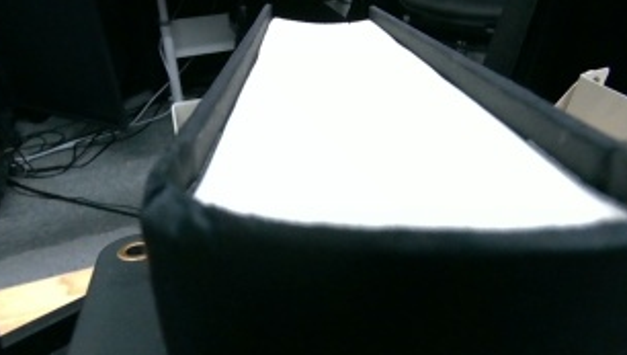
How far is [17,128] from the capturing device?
167.5 centimetres

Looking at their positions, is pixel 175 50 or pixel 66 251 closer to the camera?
pixel 66 251

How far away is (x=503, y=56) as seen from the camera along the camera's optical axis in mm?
1388

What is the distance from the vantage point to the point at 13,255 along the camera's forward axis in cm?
119.6

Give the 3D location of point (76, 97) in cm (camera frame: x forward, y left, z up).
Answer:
(152.9, 82.2, 27.7)

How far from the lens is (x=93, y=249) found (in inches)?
48.20

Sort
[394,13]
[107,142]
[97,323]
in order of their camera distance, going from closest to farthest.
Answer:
[97,323], [107,142], [394,13]

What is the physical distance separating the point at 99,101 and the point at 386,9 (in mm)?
1206

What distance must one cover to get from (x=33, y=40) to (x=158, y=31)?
0.423 metres

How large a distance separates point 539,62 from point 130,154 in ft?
4.544

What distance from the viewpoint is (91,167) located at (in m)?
1.543

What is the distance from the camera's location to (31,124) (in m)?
1.726

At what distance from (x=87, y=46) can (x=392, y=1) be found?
4.027 feet

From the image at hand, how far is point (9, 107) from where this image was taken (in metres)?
1.615

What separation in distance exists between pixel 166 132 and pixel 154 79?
0.284 metres

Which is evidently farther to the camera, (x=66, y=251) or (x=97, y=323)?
(x=66, y=251)

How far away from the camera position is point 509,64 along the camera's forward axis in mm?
1362

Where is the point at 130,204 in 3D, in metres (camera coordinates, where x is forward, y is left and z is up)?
(1.388, 0.579, -0.084)

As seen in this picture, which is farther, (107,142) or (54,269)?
(107,142)

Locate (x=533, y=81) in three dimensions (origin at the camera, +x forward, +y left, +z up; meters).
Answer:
(1.346, -0.659, 0.288)

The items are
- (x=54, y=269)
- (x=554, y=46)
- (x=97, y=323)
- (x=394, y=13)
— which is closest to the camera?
(x=97, y=323)

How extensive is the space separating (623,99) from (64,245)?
4.398 feet

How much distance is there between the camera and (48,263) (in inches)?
46.17
